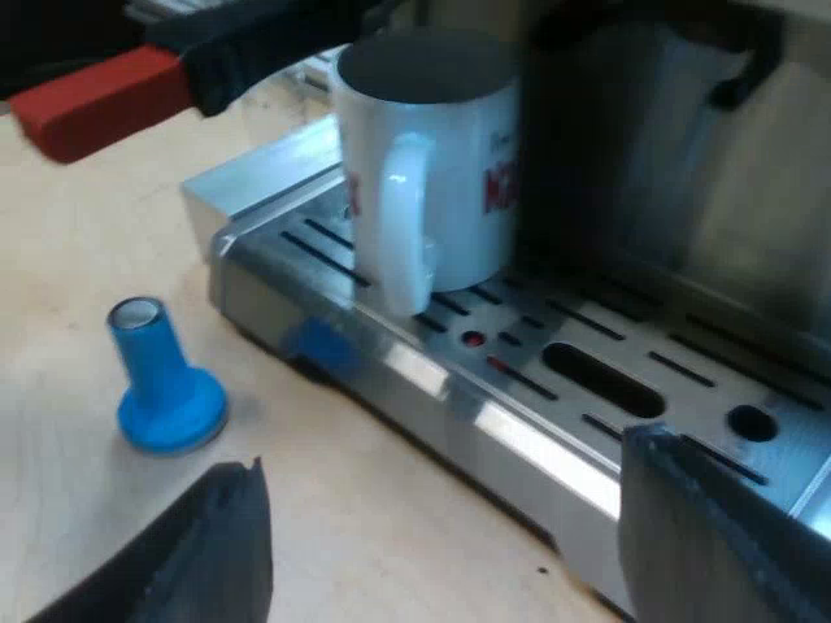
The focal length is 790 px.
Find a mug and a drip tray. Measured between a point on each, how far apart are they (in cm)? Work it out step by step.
Mug: at (446, 234), depth: about 34.4 cm
Drip tray: at (523, 373), depth: about 32.6 cm
Difference across the image: about 6.7 cm
Depth difference = 34.4 - 32.6 = 1.8 cm
Distance = sqrt(difference across the image^2 + depth difference^2) = sqrt(6.7^2 + 1.8^2) = 6.9 cm
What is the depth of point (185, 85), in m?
0.238
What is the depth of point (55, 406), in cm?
39.9
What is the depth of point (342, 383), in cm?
37.3
